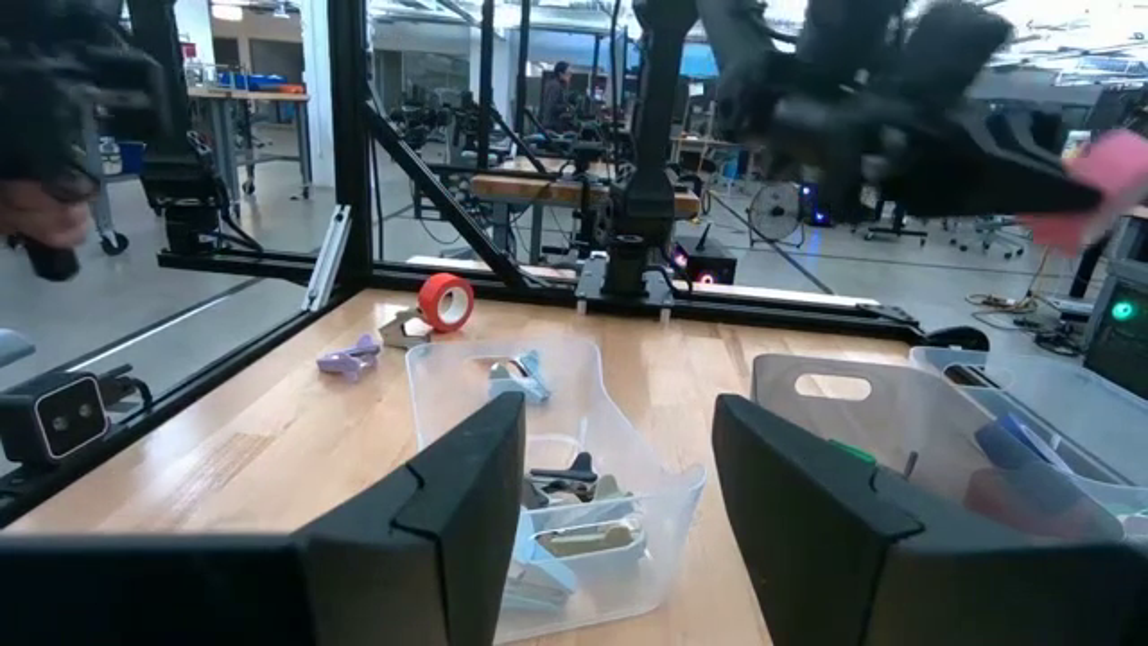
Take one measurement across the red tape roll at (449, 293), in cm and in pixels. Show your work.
Physical size: about 6.3 cm
Edges: (418, 303), (472, 303)
Size in pixels = 472 - 418 = 54 px
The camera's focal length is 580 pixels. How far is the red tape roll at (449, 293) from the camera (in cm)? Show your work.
Depth = focal length * physical size / size in pixels = 580 * 6.3 / 54 = 67.7 cm
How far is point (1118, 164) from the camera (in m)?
0.287
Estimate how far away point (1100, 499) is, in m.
0.313
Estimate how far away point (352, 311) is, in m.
0.701
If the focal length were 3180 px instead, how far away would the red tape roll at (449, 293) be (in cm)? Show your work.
Depth = focal length * physical size / size in pixels = 3180 * 6.3 / 54 = 371.0 cm
